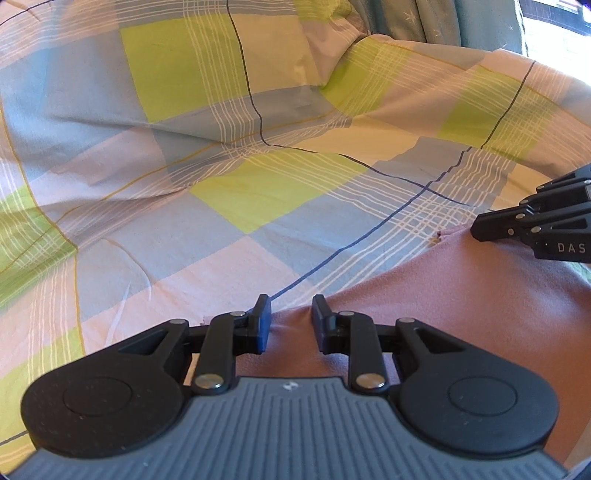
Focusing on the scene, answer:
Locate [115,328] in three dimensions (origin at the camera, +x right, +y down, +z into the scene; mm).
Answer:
(-130, 70, 167)

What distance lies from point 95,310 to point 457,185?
37.5 centimetres

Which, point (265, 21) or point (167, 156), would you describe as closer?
point (167, 156)

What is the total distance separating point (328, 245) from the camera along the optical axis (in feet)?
0.709

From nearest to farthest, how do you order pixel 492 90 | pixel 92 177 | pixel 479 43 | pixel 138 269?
pixel 138 269
pixel 92 177
pixel 492 90
pixel 479 43

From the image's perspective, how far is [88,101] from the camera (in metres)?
0.219

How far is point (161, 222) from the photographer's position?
0.279 m

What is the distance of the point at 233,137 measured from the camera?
0.388 meters

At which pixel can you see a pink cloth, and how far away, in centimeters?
(424, 295), 15.2 centimeters

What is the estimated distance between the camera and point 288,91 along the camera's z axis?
430 millimetres

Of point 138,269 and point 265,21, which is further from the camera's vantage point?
point 265,21

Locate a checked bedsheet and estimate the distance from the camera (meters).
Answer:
(221, 147), 0.379 meters

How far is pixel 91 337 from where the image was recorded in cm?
16.0

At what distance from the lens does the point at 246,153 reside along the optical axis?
395mm

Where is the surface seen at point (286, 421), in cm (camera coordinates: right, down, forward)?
(-0.1, 3.8, 4.7)

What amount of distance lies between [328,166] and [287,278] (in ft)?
0.602

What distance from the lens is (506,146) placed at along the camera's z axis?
0.298m

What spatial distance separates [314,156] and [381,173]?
0.324 ft

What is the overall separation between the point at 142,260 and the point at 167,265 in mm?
32
